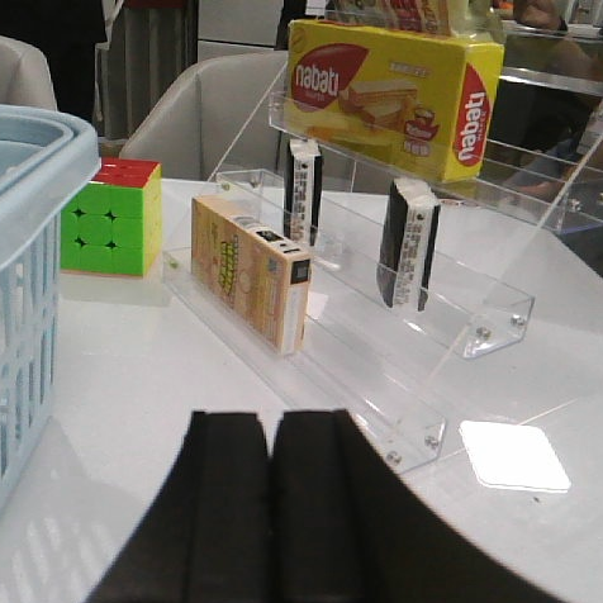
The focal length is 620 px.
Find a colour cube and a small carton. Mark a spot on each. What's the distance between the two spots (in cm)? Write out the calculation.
Colour cube: at (113, 218), depth ≈ 57.0 cm
Small carton: at (256, 269), depth ≈ 48.1 cm
Offset across the image ≈ 14.0 cm
Depth offset = 57.0 − 48.1 = 8.9 cm
Distance = √(offset across the image² + depth offset²) = √(14.0² + 8.9²) = 16.6 cm
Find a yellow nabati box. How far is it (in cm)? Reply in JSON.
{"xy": [403, 100], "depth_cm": 44.3}
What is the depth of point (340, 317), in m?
0.55
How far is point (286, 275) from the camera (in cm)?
44.9
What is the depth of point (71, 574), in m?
0.30
